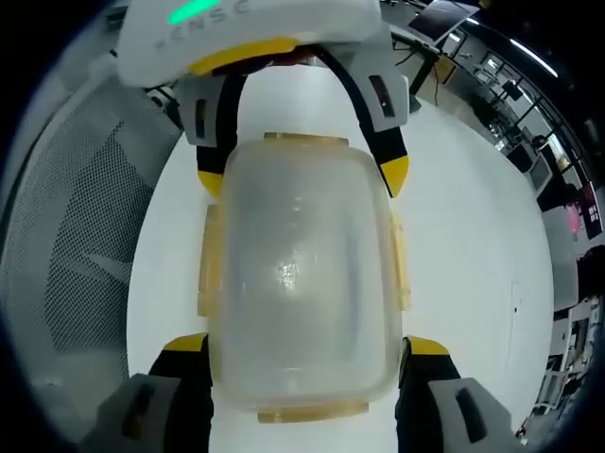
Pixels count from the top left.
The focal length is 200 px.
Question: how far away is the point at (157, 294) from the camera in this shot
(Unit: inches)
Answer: 5.8

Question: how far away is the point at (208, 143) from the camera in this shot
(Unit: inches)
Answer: 4.2

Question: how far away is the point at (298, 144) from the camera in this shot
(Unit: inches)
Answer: 5.0

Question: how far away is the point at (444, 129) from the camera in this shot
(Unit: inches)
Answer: 11.9

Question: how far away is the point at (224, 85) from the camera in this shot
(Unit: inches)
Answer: 3.0

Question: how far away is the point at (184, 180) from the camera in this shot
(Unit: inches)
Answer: 7.4

